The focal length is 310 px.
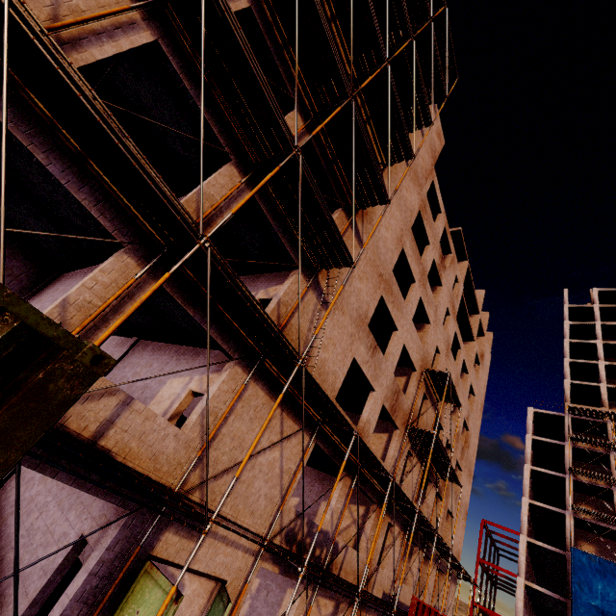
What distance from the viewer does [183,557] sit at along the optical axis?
7.53 metres

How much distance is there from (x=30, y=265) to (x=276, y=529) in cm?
1284

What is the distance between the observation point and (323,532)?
1195 centimetres

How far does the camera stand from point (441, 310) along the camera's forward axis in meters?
23.7

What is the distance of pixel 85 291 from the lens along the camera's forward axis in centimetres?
600

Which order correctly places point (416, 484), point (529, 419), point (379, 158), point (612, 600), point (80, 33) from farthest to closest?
point (529, 419) → point (612, 600) → point (416, 484) → point (379, 158) → point (80, 33)

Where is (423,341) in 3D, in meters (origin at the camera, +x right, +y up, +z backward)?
(7.91, -2.28, -21.19)

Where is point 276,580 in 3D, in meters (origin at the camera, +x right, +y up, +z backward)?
(-1.57, -13.71, -15.48)

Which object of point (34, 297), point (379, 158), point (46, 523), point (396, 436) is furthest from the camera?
point (396, 436)

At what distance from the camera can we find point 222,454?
8414 mm

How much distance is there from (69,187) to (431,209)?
24.3 metres

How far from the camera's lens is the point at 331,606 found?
13750 millimetres

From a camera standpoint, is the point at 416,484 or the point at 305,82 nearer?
the point at 305,82

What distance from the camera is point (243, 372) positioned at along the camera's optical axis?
8.96 m

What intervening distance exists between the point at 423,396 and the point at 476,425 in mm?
17287

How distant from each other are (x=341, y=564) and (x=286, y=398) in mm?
8339

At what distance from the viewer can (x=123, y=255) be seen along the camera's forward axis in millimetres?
6531

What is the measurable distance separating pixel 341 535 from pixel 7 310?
18514 millimetres

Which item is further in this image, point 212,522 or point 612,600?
point 612,600

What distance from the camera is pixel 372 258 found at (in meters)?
15.1

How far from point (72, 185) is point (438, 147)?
80.9 ft

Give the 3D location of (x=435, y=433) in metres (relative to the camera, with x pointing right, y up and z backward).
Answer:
(7.05, -6.94, -17.02)

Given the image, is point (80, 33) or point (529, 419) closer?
point (80, 33)
